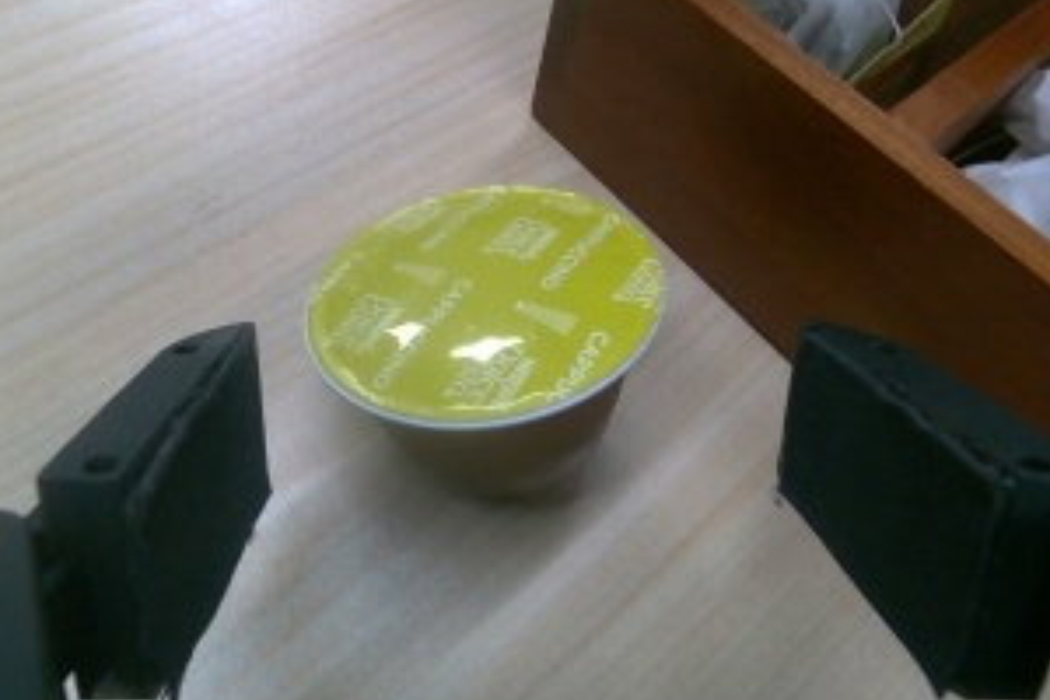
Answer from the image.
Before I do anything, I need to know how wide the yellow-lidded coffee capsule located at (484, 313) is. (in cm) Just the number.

5.3

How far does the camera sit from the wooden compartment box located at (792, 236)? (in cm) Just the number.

13.4

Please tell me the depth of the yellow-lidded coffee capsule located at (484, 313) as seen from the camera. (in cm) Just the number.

10.9

